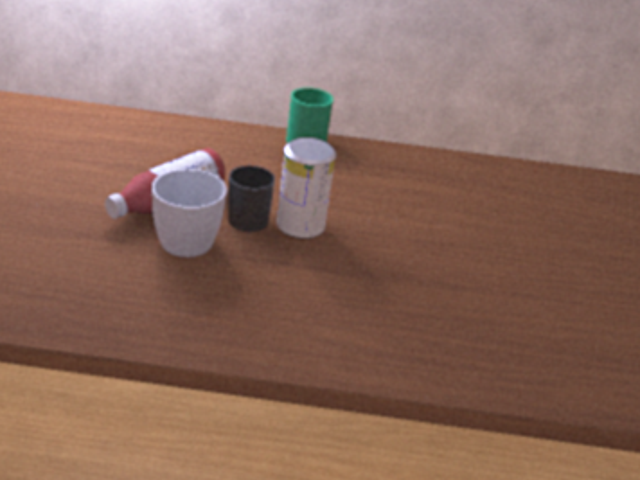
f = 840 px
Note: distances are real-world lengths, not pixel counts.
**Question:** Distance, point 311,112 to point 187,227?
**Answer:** about 35.3 cm

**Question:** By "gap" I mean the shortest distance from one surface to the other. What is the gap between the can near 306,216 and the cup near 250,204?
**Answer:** about 0.8 cm

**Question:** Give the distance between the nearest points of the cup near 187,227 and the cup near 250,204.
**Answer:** about 2.2 cm

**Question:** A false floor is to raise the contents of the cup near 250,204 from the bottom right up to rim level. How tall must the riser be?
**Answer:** about 6.8 cm

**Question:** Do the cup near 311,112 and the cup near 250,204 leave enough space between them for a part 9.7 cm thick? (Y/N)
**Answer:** Y

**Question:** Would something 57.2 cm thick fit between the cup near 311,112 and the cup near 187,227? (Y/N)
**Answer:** N

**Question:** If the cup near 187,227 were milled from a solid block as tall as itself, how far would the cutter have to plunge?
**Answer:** about 7.9 cm

